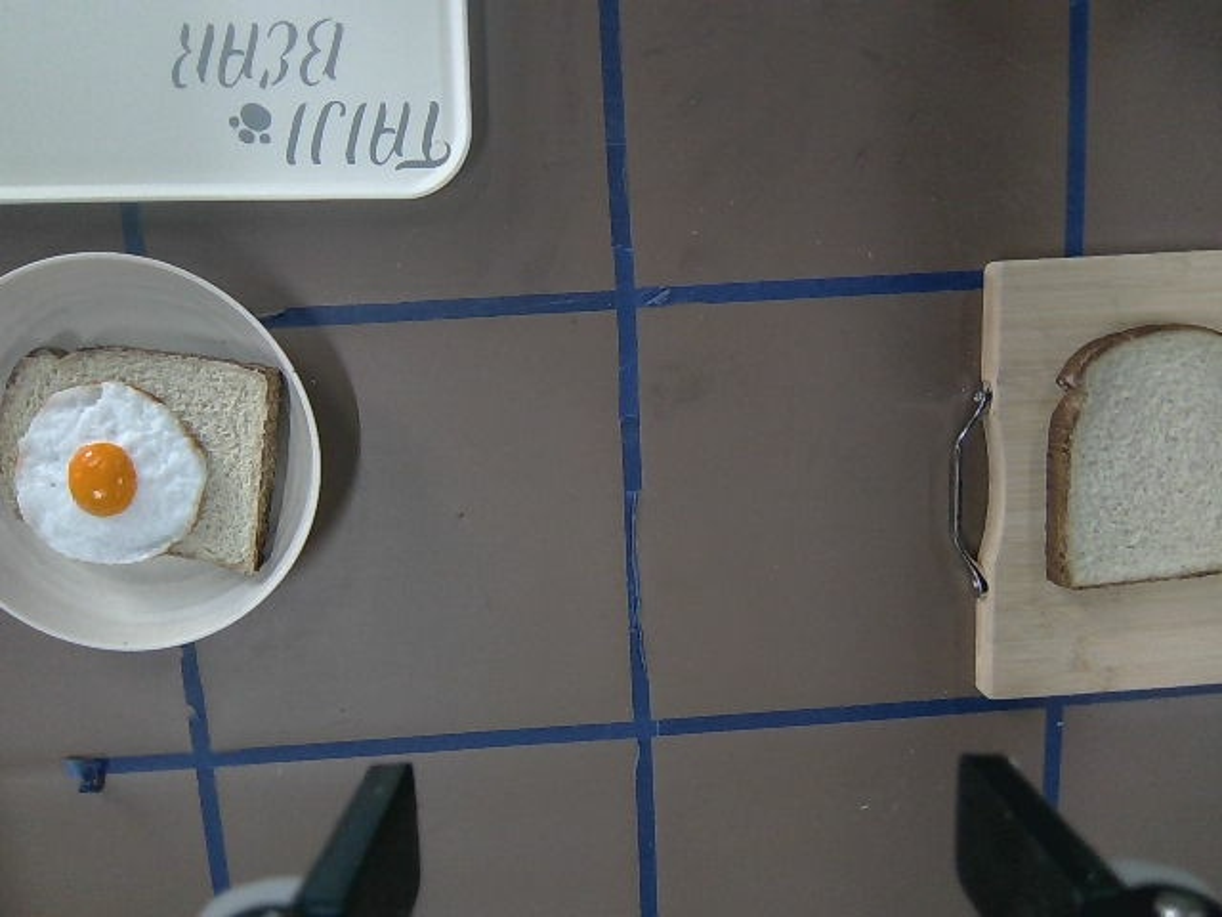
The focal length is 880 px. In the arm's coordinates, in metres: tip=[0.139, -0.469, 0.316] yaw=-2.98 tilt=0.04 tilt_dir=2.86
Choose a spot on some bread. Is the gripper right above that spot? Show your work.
Bread: pixel (1135, 430)
Spot straight below the gripper: (618, 502)
Offset right in the image ≈ 0.267 m
Offset up in the image ≈ 0.036 m
Image right, in the arm's axes = (cos(yaw), sin(yaw)) = (cos(-2.98), sin(-2.98)) = (-0.987, -0.161)
Image up, in the arm's axes = (-sin(yaw), cos(yaw)) = (0.161, -0.987)
Move = offset right × image right + offset up × image up = 0.267 × (-0.987, -0.161) + 0.036 × (0.161, -0.987) = (-0.258, -0.079) m
Goal = tip + move = (0.139, -0.469) + (-0.258, -0.079) = (-0.119, -0.548) m
Distance to move = √((-0.258)² + (-0.079)²) = 0.270 m
Lined up (within 0.02 m)? 0.270 ≥ 0.02, so no
